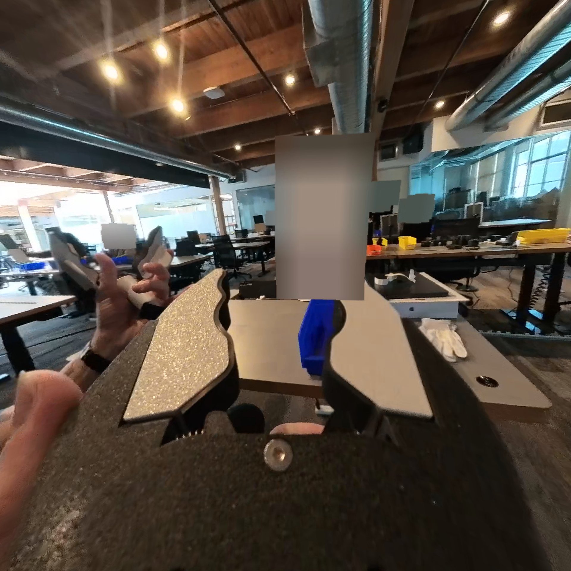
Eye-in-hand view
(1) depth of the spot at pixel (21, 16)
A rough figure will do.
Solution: Roughly 2.5 metres from the viewpoint.
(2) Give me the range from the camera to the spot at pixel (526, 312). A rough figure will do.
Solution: Somewhere near 2.2 metres.
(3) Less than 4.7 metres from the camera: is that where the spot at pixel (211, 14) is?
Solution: yes
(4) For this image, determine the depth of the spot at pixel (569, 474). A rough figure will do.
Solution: It's 1.0 metres away.
